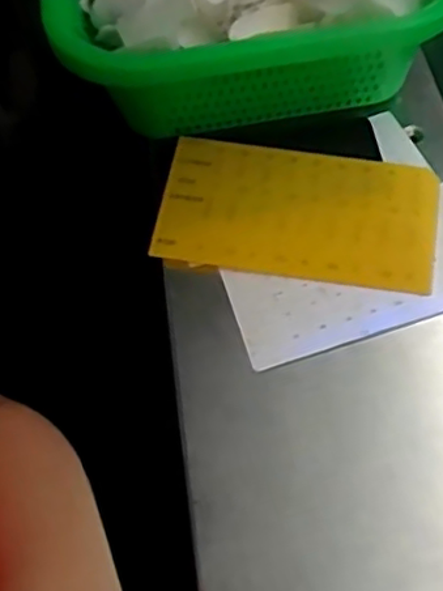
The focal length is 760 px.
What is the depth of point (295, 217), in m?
0.535
